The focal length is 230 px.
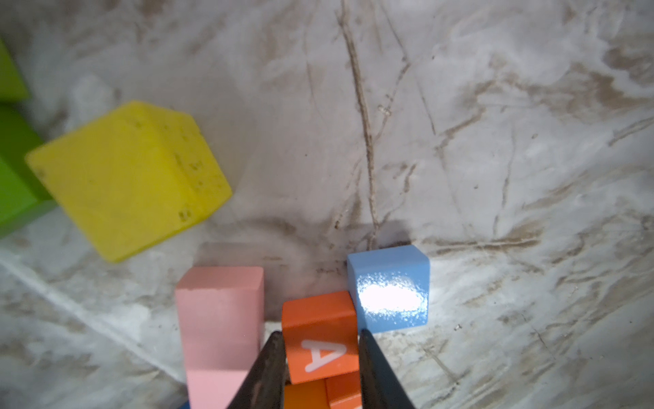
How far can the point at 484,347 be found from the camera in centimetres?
12.5

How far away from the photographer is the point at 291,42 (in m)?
0.076

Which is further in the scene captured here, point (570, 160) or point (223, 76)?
point (570, 160)

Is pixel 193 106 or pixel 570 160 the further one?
pixel 570 160

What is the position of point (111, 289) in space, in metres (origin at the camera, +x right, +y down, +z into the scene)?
(-0.085, 0.029, 0.092)

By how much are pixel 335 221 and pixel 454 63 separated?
7.0 cm

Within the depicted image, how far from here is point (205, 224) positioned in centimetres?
8.9

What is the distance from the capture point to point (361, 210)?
95 mm

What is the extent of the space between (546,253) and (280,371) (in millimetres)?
132

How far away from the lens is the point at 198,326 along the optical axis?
0.273 feet

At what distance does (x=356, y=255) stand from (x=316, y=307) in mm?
26

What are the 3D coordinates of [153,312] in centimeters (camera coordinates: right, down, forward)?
(-7.2, 3.9, 9.7)

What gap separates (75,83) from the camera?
2.86 inches

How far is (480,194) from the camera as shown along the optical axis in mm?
99

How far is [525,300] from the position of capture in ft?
0.389

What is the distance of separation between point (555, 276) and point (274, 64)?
0.160 metres

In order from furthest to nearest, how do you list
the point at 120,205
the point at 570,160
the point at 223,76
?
the point at 570,160
the point at 223,76
the point at 120,205
